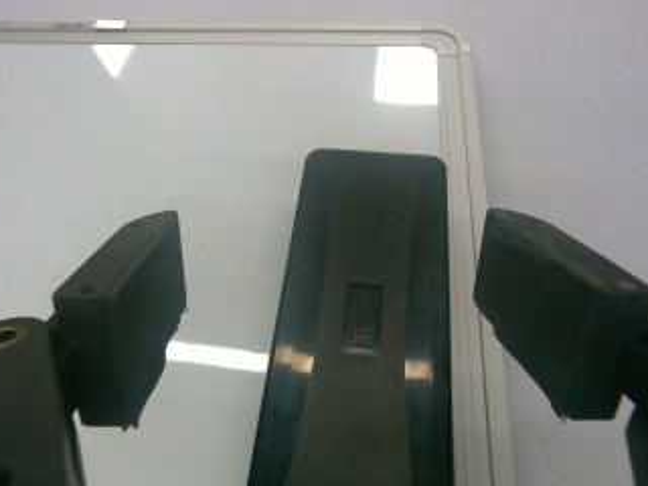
From the camera's point of view, is the black eraser @ (x=367, y=325) or the surface at (x=408, y=181) farther away?
Answer:
surface at (x=408, y=181)
Does the surface at (x=422, y=134) lie beyond 10 centimetres of the camera?
Answer:
yes
i need the depth for the surface at (x=19, y=367)
Answer in cm. Leave out the unit.
Answer:
5.8
Which of the surface at (x=468, y=71) and the surface at (x=385, y=310) is at the greater distance from the camera?
Answer:
surface at (x=468, y=71)
The black eraser @ (x=367, y=325) and the surface at (x=385, y=310): distance? Answer in cm. Leave out the unit.
Answer:
0.7
